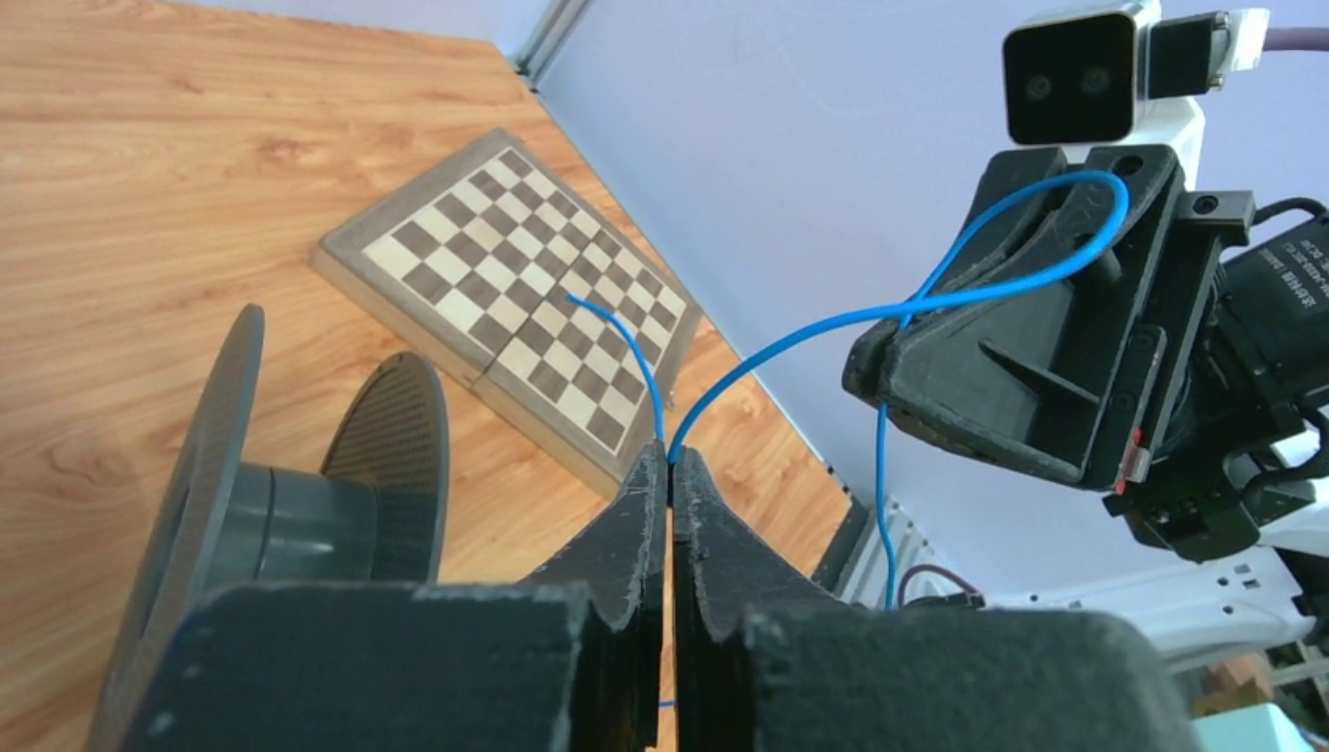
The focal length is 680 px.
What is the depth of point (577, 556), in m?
0.09
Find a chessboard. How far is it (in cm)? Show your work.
Location: (463, 259)
Edge pixels: (398, 191), (644, 383)
Apparent size = sqrt((644 - 398)^2 + (383 - 191)^2) = 312 px
Physical size: about 25.9 cm
Depth = focal length * physical size / apparent size = 680 * 25.9 / 312 = 56.4 cm
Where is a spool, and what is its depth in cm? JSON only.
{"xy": [260, 524], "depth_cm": 23.9}
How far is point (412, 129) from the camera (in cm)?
63.6
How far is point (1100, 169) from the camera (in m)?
0.20
